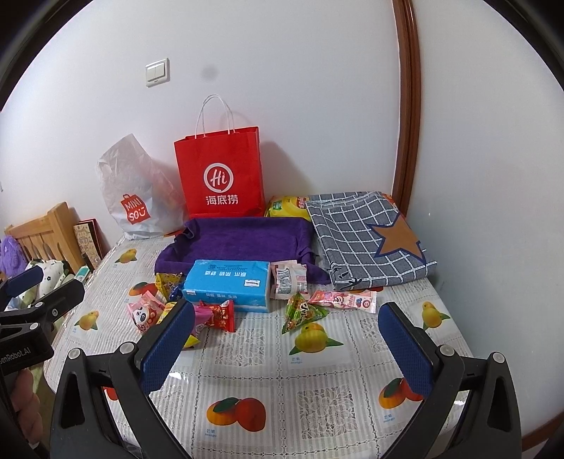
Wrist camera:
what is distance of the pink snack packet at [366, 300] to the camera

350 millimeters.

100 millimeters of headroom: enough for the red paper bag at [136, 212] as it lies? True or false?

False.

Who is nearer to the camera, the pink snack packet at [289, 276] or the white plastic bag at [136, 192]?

The pink snack packet.

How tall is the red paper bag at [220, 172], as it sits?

261 millimeters.

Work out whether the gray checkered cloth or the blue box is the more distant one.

The gray checkered cloth.

